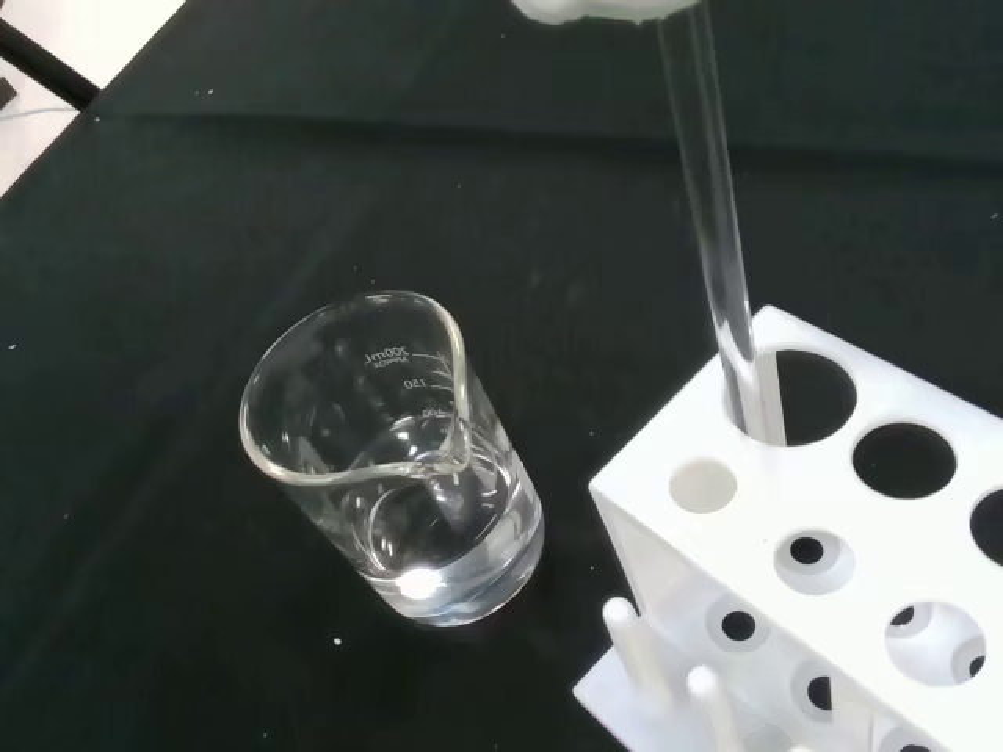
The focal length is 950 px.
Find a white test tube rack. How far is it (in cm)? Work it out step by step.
Location: (706, 505)
Endpoints: (607, 530), (969, 530)
Span in pixels = 969 − 607 = 362 px
Real span ≈ 8.7 cm
Distance = focal length × real span ÷ span in pixels = 950 × 8.7 ÷ 362 = 22.8 cm
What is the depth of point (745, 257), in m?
0.39
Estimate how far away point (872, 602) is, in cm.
20.1
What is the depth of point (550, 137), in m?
0.47
